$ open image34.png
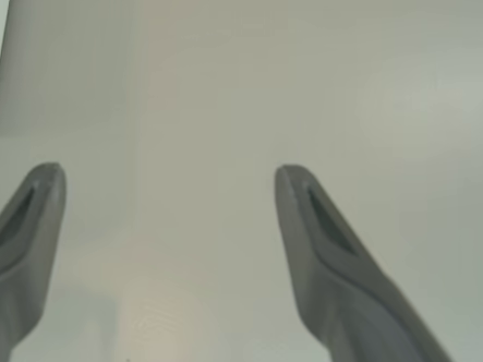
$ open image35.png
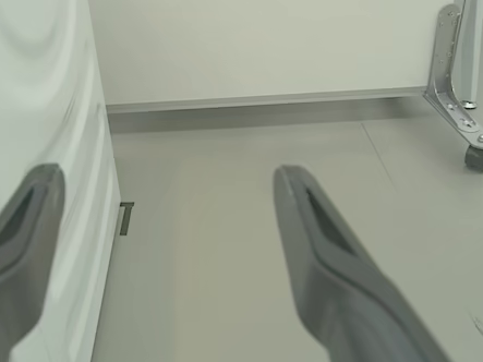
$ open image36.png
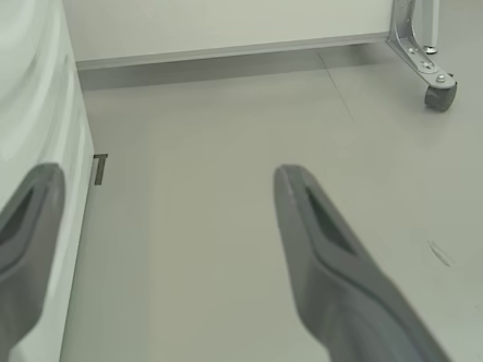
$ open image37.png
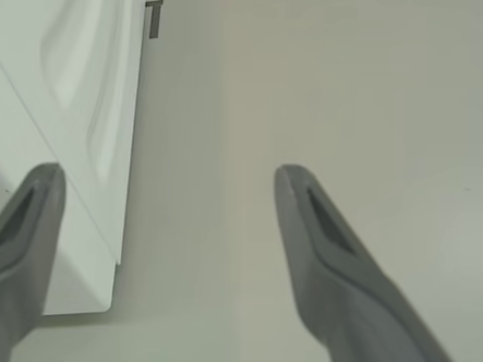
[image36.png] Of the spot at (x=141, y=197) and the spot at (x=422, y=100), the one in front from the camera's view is the spot at (x=141, y=197).
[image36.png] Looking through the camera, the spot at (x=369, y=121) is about 38.7 inches away.
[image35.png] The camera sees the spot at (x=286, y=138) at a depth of 43.0 inches.
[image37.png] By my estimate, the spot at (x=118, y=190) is 18.8 inches from the camera.
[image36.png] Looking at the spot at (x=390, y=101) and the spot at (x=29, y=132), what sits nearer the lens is the spot at (x=29, y=132).
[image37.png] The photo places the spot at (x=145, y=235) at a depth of 19.2 inches.
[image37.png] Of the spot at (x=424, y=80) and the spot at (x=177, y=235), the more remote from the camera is the spot at (x=424, y=80).
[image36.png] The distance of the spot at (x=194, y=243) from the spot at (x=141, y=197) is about 5.6 inches.
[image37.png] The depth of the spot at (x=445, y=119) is 21.3 inches.
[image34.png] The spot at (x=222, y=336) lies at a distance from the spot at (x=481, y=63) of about 9.3 inches.
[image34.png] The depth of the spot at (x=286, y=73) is 14.2 inches.
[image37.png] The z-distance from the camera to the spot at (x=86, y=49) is 16.7 inches.
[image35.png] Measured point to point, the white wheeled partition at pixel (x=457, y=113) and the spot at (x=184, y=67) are 19.2 inches apart.
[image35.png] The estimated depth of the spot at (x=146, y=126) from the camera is 45.6 inches.
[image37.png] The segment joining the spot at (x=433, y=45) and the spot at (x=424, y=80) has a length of 2.4 inches.
